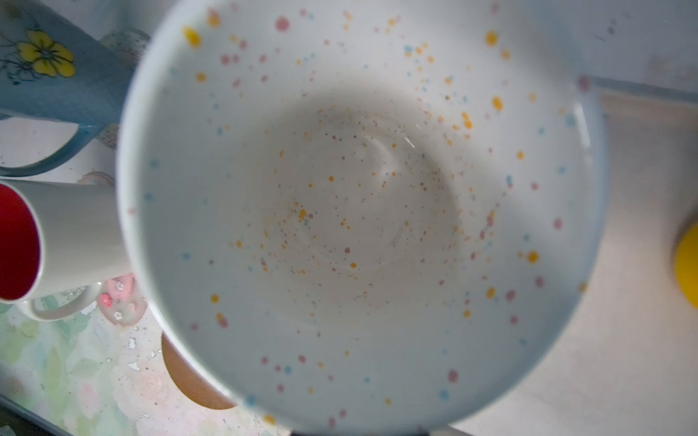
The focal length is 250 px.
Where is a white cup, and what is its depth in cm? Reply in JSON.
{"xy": [64, 251], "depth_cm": 17.7}
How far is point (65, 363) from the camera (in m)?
0.293
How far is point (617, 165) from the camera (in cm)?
16.9
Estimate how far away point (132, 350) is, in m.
0.272
